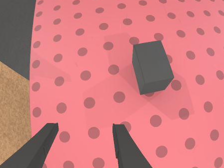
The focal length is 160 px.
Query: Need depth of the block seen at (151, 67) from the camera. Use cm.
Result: Estimated at 14 cm.
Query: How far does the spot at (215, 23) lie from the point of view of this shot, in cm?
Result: The depth is 20 cm.
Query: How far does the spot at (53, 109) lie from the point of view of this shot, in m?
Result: Approximately 0.18 m.
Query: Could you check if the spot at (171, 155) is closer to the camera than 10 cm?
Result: Nope
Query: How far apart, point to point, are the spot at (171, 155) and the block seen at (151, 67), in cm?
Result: They're about 10 cm apart.
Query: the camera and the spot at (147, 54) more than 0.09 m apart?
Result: Yep
